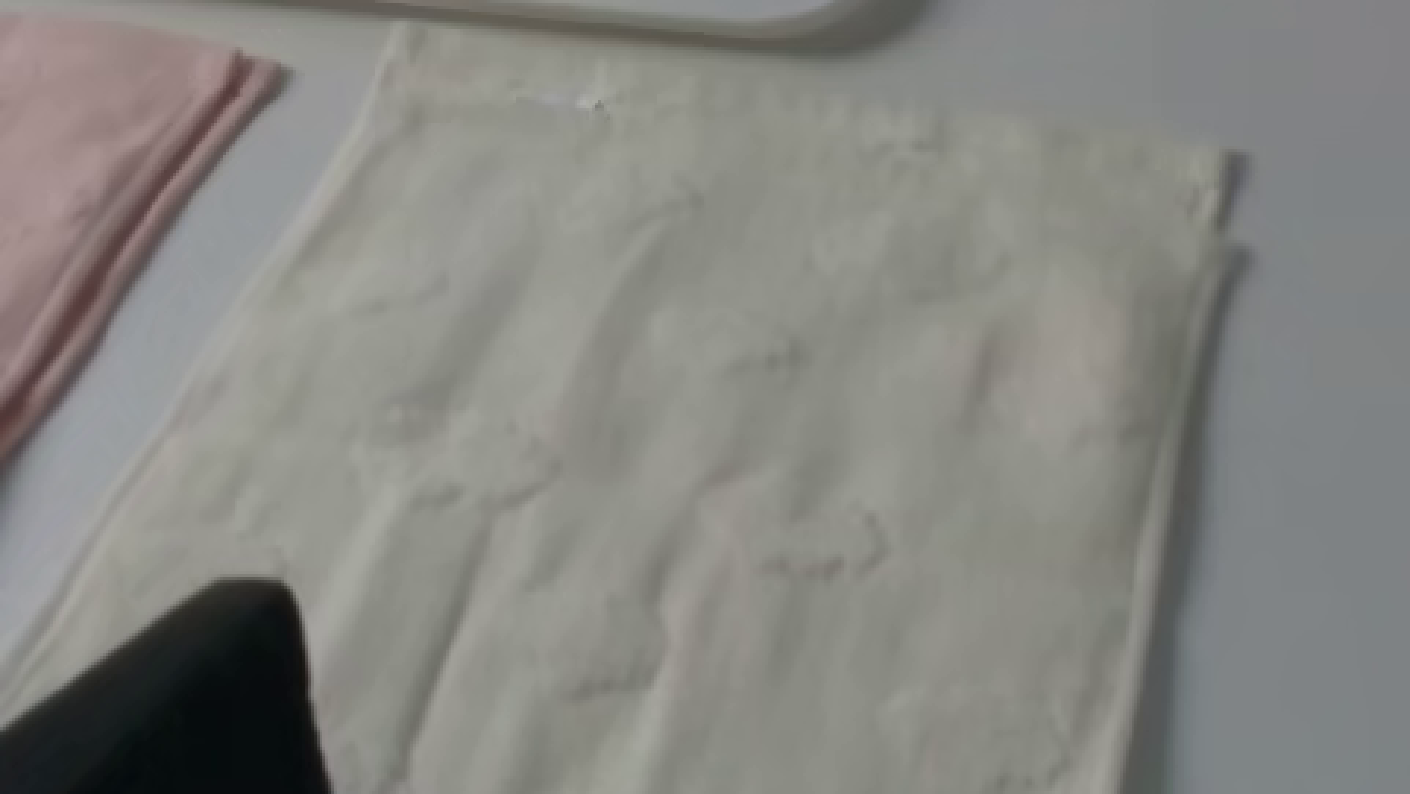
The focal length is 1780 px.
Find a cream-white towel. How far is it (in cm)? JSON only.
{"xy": [693, 435], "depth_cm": 42.0}
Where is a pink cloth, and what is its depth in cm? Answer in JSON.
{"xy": [121, 118], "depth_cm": 49.8}
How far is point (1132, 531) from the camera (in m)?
0.401
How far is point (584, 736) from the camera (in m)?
0.376
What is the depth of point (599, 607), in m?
0.393
